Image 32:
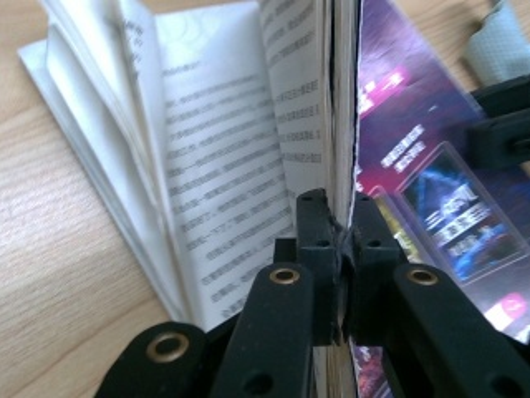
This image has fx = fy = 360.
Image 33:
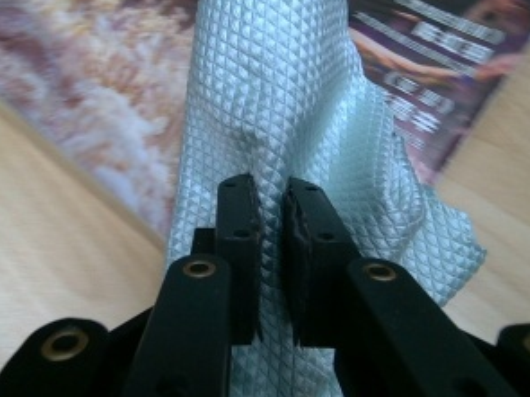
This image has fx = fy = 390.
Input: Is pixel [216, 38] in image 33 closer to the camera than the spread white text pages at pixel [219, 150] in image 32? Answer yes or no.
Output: Yes.
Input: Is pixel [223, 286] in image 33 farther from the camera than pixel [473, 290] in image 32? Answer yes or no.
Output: No.
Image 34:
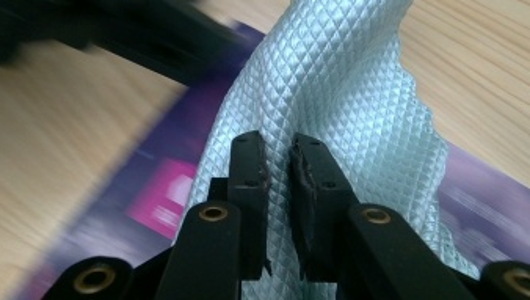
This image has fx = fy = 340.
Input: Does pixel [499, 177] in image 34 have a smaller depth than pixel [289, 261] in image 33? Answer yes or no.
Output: No.
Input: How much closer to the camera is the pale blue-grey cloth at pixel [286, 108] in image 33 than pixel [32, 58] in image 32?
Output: 5.4 cm.
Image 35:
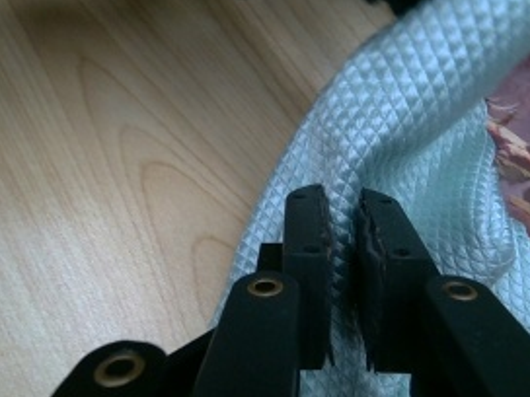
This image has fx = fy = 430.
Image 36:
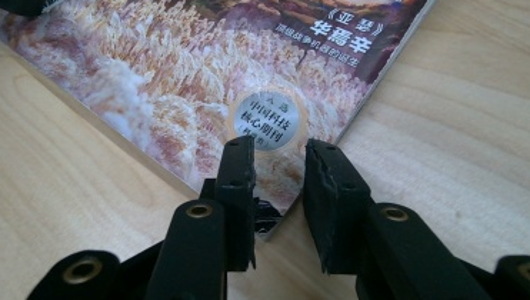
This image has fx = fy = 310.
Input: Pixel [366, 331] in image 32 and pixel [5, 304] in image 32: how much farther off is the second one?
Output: 4.1 cm.
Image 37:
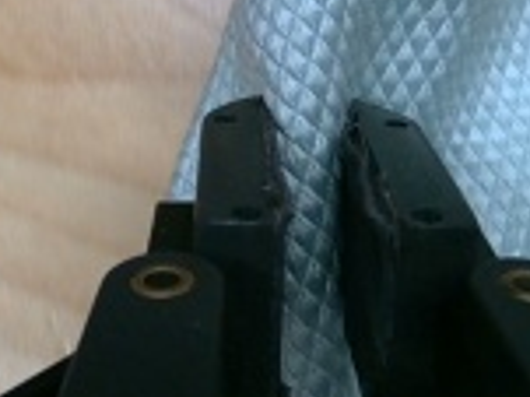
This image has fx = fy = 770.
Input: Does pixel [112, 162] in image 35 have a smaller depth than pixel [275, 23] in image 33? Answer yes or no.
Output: No.
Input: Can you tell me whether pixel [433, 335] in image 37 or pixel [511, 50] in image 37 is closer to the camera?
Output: Pixel [433, 335] in image 37.
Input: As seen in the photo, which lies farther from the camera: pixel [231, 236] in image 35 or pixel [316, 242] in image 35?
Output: Pixel [231, 236] in image 35.
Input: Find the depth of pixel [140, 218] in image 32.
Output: 14.2 cm.
